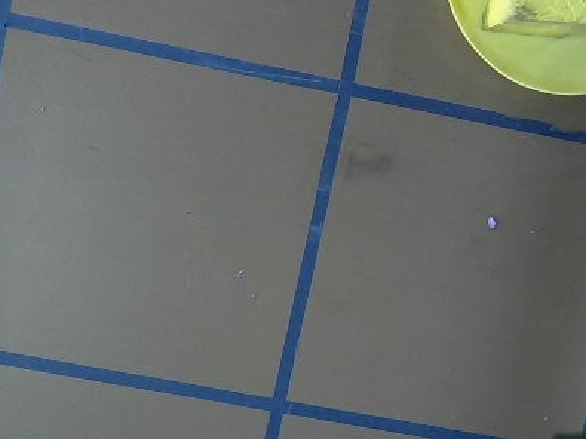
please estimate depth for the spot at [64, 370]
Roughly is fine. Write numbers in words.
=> twenty inches
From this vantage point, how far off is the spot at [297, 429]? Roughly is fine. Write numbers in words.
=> twenty inches
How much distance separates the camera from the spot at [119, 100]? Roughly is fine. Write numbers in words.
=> nineteen inches
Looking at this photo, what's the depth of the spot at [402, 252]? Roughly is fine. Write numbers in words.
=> twenty inches
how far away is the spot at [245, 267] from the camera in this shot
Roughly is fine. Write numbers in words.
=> twenty inches
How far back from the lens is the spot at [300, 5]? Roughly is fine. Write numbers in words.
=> nineteen inches
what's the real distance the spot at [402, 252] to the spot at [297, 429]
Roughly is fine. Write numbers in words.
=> six inches
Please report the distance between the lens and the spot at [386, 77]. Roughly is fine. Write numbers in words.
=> nineteen inches
